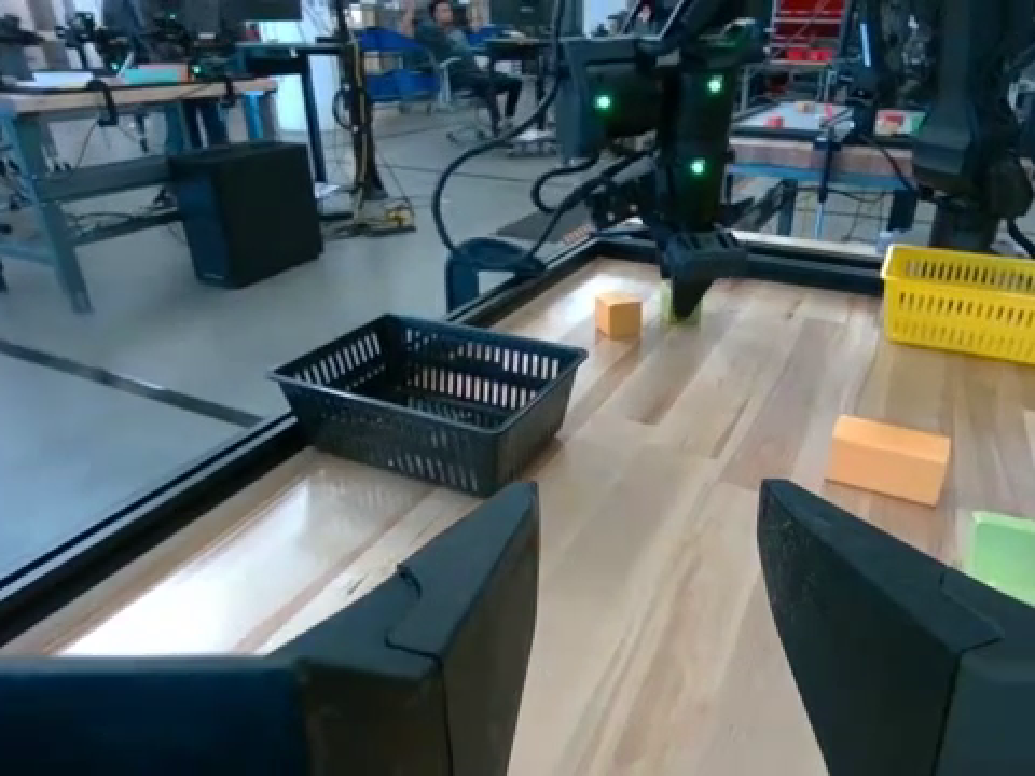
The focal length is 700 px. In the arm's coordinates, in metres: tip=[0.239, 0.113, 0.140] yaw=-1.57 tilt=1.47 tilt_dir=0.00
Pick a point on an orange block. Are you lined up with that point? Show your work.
Orange block: at (889, 460)
Spot straight below the gripper: below the picture
Error right in the picture ≈ 0.152 m
Error up in the picture ≈ 0.239 m
Picture right, in the arm's axes = (cos(yaw), sin(yaw)) = (cos(-1.57), sin(-1.57)) = (0.001, -1.000)
Picture up, in the arm's axes = (-sin(yaw), cos(yaw)) = (1.000, 0.001)
Move = error right × picture right + error up × picture up = 0.152 × (0.001, -1.000) + 0.239 × (1.000, 0.001) = (0.239, -0.152) m
Goal = tip + move = (0.239, 0.113) + (0.239, -0.152) = (0.478, -0.039) m
Length of the move = √(0.239² + (-0.152)²) = 0.283 m
Lined up (within 0.02 m)? 0.283 ≥ 0.02, so no
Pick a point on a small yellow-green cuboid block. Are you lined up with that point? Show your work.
Small yellow-green cuboid block: at (1005, 557)
Spot straight below the gripper: below the picture
Error right in the picture ≈ 0.178 m
Error up in the picture ≈ 0.163 m
Picture right, in the arm's axes = (cos(yaw), sin(yaw)) = (cos(-1.57), sin(-1.57)) = (0.001, -1.000)
Picture up, in the arm's axes = (-sin(yaw), cos(yaw)) = (1.000, 0.001)
Move = error right × picture right + error up × picture up = 0.178 × (0.001, -1.000) + 0.163 × (1.000, 0.001) = (0.163, -0.178) m
Goal = tip + move = (0.239, 0.113) + (0.163, -0.178) = (0.402, -0.065) m
Length of the move = √(0.163² + (-0.178)²) = 0.241 m
Lined up (within 0.02 m)? 0.241 ≥ 0.02, so no
